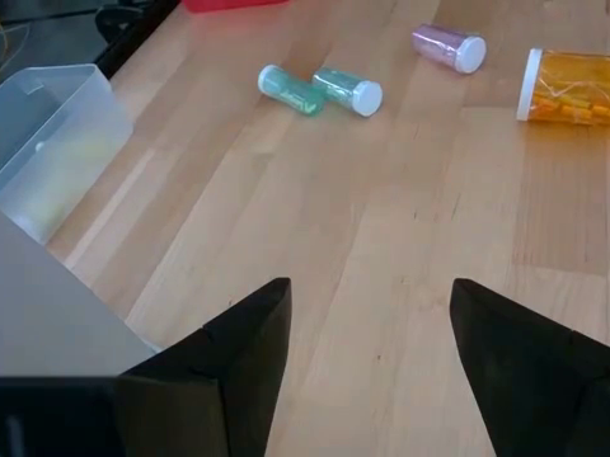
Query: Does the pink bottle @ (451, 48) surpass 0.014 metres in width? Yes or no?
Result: Yes.
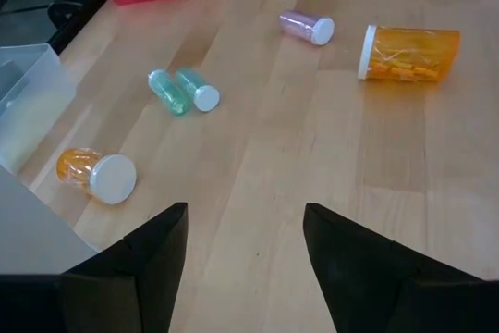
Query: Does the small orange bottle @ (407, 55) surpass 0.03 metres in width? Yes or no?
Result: Yes.
